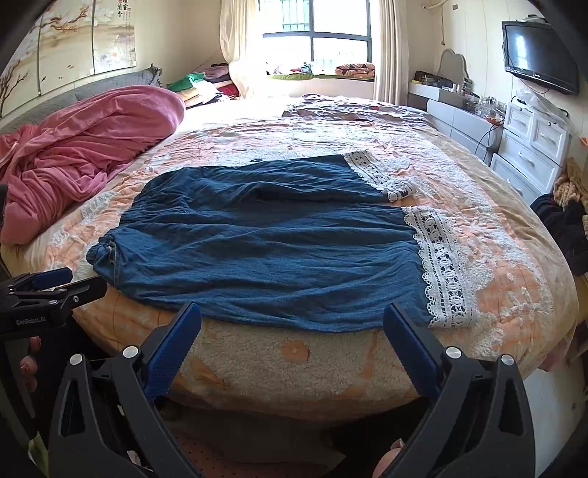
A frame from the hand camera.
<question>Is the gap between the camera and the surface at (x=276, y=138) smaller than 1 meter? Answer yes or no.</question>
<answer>yes</answer>
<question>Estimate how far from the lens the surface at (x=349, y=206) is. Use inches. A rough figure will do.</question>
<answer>13 inches</answer>
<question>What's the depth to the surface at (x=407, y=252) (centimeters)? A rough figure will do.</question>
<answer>23 centimeters</answer>
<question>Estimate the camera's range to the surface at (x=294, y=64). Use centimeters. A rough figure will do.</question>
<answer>238 centimeters</answer>
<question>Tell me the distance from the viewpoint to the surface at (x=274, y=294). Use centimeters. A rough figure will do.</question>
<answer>20 centimeters</answer>
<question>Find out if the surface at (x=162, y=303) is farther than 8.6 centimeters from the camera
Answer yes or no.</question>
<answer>yes</answer>
